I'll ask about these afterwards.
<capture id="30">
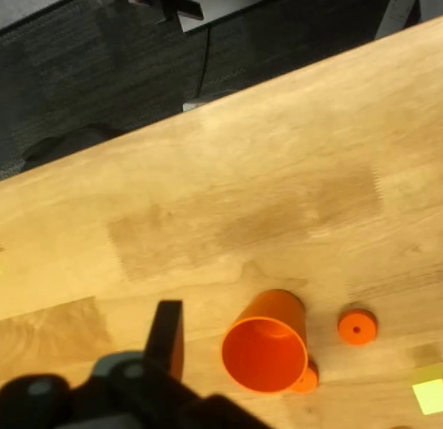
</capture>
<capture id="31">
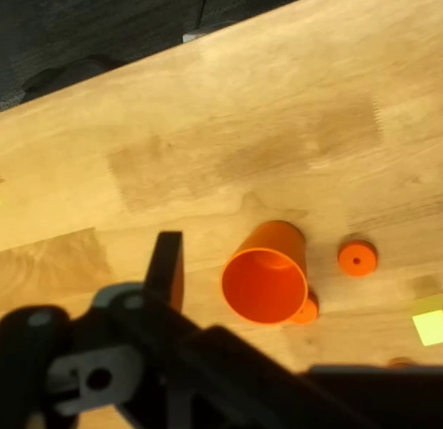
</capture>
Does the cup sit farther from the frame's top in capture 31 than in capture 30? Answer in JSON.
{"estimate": "no"}
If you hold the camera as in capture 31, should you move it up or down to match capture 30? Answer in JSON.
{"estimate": "up"}
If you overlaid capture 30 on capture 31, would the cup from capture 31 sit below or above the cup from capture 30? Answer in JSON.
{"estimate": "above"}
